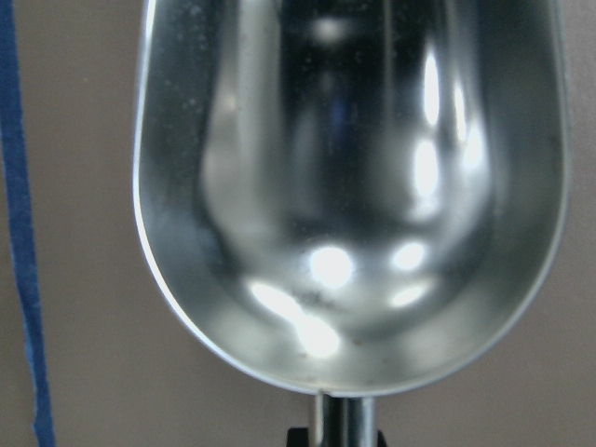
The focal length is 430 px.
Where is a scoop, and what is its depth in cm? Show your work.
Position in the image: (350, 188)
Endpoints: (137, 223), (562, 223)
Span in pixels = 562 - 137 = 425 px
Real span ≈ 13.3 cm
Depth = focal length * real span / span in pixels = 430 * 13.3 / 425 = 13.5 cm
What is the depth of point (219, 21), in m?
0.136
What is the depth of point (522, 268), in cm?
13.3
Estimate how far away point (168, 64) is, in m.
0.136
